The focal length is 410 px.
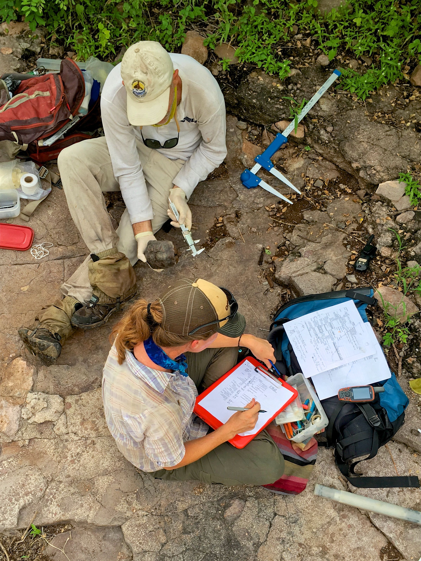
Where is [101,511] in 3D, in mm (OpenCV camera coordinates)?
(-698, 1477, 2611)

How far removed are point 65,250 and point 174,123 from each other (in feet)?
4.40

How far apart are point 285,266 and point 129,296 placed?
1228 mm

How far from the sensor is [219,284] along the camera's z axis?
321 cm

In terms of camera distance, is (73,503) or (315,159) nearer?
(73,503)

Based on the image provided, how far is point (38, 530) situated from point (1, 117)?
2.89 metres

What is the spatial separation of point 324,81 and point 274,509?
3319 millimetres

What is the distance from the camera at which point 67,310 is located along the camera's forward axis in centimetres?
299

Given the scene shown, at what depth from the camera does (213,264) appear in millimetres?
3273

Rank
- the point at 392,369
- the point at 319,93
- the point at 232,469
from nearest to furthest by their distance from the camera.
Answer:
the point at 232,469
the point at 392,369
the point at 319,93

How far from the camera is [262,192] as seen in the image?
346cm

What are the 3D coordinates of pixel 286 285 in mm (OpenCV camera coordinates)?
(592, 36, 3170)

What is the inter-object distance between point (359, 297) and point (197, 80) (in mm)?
1804

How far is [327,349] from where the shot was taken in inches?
106

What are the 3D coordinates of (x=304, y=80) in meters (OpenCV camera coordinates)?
(0.80, -1.70, 3.47)

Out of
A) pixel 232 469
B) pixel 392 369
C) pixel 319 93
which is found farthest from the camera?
pixel 319 93

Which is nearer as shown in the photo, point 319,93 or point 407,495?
point 407,495

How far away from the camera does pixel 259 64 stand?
3.42 m

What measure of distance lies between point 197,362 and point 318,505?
3.94 ft

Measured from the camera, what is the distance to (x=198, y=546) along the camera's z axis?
2.53 metres

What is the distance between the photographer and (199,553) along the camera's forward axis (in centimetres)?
252

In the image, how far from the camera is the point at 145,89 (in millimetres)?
2406
